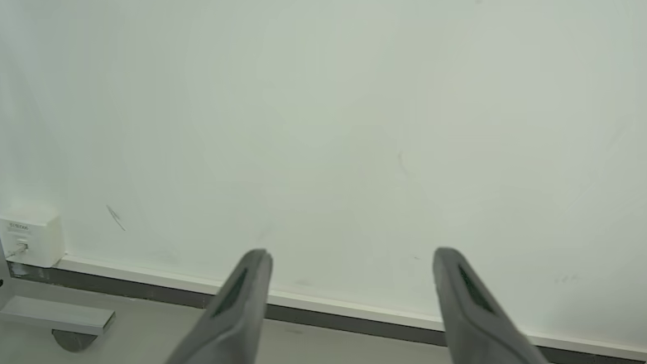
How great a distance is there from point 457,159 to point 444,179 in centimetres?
3.9

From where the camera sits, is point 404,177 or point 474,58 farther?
point 404,177

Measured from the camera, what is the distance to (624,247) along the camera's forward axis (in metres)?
0.671

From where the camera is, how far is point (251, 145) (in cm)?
65.3

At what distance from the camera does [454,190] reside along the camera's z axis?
65.6 cm

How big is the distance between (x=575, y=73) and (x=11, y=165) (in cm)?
91.0

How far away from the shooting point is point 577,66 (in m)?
0.572

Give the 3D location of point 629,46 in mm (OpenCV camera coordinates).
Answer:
(429, -191, 556)

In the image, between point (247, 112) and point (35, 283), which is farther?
point (35, 283)

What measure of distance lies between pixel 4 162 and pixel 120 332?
350 mm

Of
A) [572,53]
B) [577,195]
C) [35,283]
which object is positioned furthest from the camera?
[35,283]

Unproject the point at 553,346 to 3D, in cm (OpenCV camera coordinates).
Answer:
(46.5, 32.9, 75.0)

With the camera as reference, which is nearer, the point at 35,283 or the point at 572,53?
the point at 572,53

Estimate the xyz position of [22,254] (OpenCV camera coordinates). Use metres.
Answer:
(-0.529, 0.127, 0.705)

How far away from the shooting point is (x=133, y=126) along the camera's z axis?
2.151 ft

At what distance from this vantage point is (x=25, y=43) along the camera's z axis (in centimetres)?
62.0

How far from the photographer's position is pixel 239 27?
1.938 ft

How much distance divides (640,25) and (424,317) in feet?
1.891

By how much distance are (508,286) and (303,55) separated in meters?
0.543

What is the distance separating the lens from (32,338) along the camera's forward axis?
656 mm

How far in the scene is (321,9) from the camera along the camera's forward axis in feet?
1.885

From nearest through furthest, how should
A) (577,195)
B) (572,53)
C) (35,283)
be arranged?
(572,53) < (577,195) < (35,283)

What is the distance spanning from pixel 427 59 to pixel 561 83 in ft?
0.657
